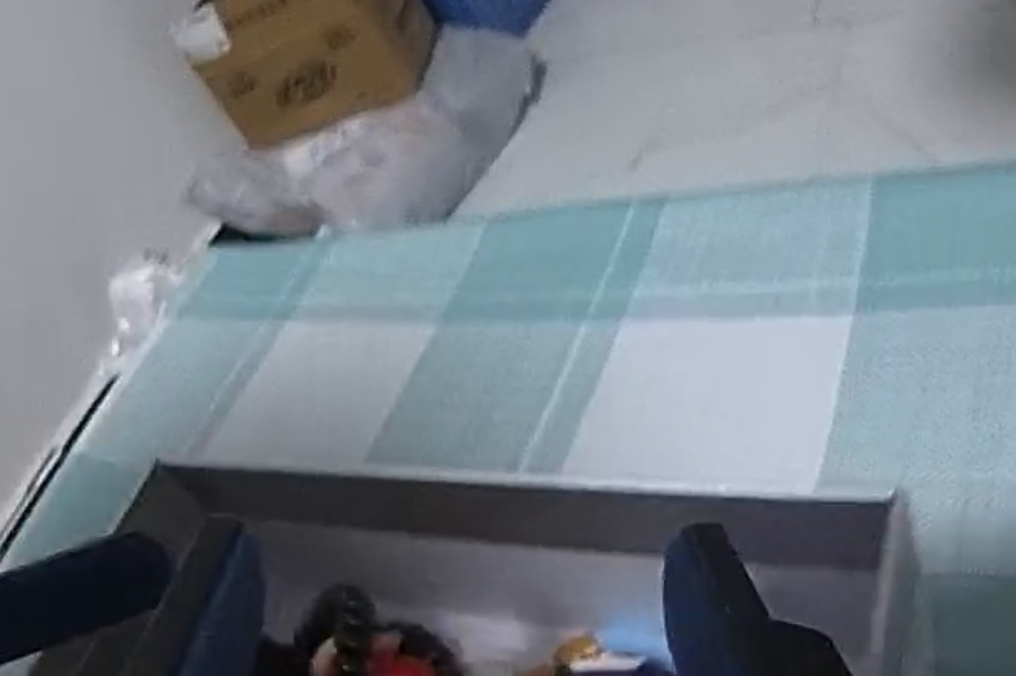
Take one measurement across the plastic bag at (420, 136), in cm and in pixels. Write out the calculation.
Physical size ≈ 43.2 cm
Opposite edges: (253, 233), (538, 68)
Size in the image = sqrt((538 - 253)^2 + (233 - 68)^2) = 329 px
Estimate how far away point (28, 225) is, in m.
1.060
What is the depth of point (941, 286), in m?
0.226
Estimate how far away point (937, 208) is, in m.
0.246
